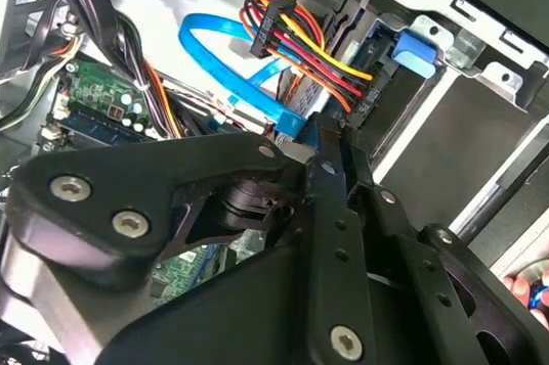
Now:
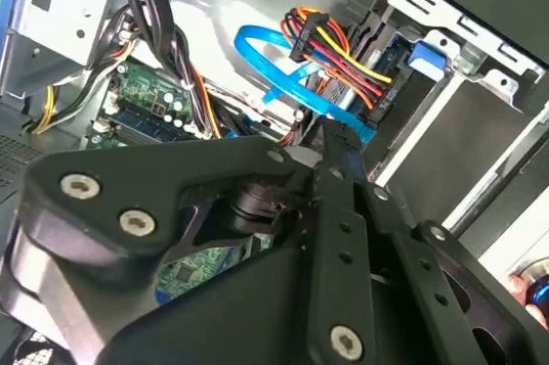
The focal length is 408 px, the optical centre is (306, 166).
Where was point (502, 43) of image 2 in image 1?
[505, 30]
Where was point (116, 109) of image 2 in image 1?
[66, 114]
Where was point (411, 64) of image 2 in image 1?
[395, 58]
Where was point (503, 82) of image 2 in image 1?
[505, 77]
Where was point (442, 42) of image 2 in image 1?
[433, 30]
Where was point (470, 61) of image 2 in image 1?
[465, 53]
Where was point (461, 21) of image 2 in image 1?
[455, 4]
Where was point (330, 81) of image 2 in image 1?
[304, 78]
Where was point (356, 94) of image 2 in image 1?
[331, 95]
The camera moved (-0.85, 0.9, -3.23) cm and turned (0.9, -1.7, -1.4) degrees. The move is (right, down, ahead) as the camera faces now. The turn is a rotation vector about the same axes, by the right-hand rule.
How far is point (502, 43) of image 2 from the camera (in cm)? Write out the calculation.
Match in image 1: (505, 30)
Lens distortion: small
Corrected for the turn = (505, 30) rotated by (-0.9, 1.7, 1.4) degrees = (522, 40)
Shift in x = 522 - 502 = 20 px
Pixels from centre = 522 - 306 = 216 px
Depth = (focal length * move right - pixels from centre * move ahead) / shift = (408 * (-0.85) - 216 * (-3.23)) / 20 = (-346.8 - (-697.68)) / 20 = 350.88 / 20 = 17.5 cm
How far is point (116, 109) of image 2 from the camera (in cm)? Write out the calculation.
Match in image 1: (66, 114)
Lens distortion: small
Corrected for the turn = (66, 114) rotated by (-0.9, 1.7, 1.4) degrees = (84, 116)
Shift in x = 84 - 116 = -32 px
Pixels from centre = 84 - 306 = -222 px
Depth = (focal length * move right - pixels from centre * move ahead) / shift = (408 * (-0.85) - (-222) * (-3.23)) / (-32) = (-346.8 - 717.06) / (-32) = -1063.86 / (-32) = 33.2 cm
